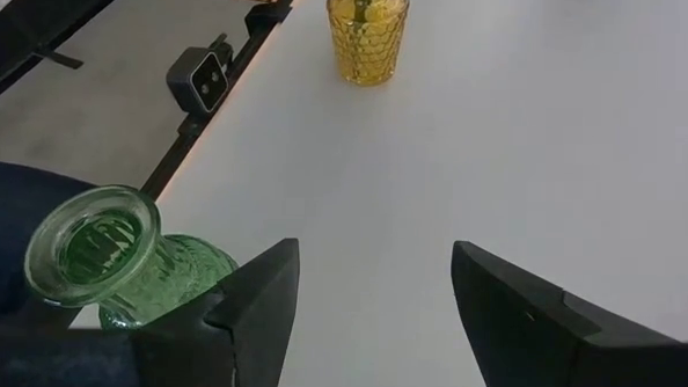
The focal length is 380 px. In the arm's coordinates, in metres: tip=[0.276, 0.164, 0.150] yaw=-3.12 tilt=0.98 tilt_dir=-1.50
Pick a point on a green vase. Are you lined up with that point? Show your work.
Green vase: pixel (110, 262)
Where the gripper would land if lowered vertically: (381, 361)
Error right in the image ≈ -0.105 m
Error up in the image ≈ 0.013 m
Image right, in the arm's axes = (cos(yaw), sin(yaw)) = (cos(-3.12), sin(-3.12)) = (-1.000, -0.022)
Image up, in the arm's axes = (-sin(yaw), cos(yaw)) = (0.022, -1.000)
Move = error right × image right + error up × image up = -0.105 × (-1.000, -0.022) + 0.013 × (0.022, -1.000) = (0.105, -0.011) m
Goal = tip + move = (0.276, 0.164) + (0.105, -0.011) = (0.381, 0.153) m
Length of the move = √(0.105² + (-0.011)²) = 0.106 m
Lined up (within 0.02 m)? 0.106 ≥ 0.02, so no
